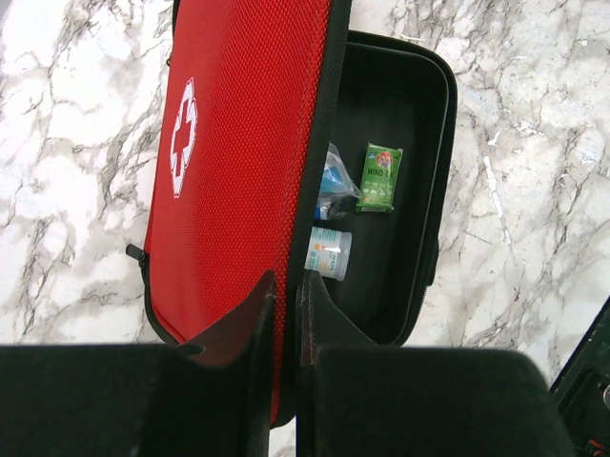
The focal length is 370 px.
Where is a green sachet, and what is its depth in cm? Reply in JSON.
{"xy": [382, 162], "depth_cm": 34.8}
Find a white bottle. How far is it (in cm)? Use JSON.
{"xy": [329, 245], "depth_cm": 33.1}
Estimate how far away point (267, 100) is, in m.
0.145
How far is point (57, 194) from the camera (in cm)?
40.2
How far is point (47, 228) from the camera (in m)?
0.402
